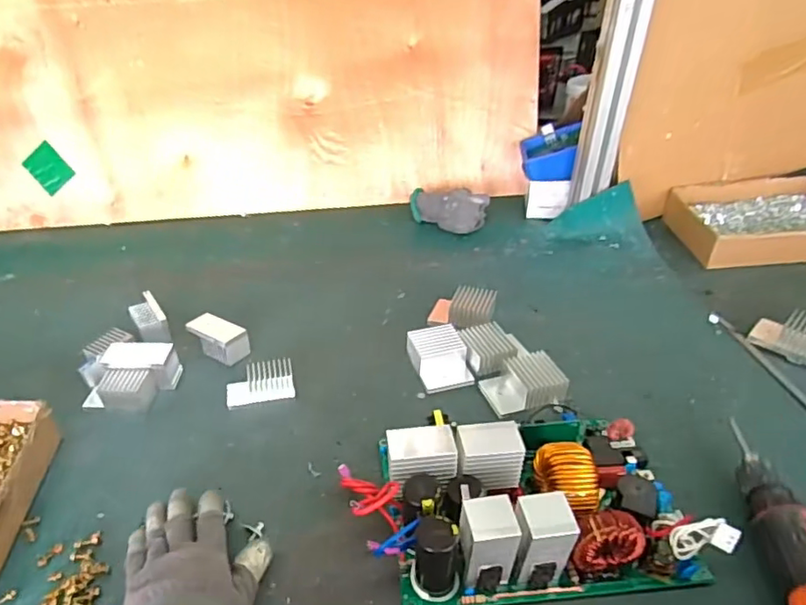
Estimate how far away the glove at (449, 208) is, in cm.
84.3
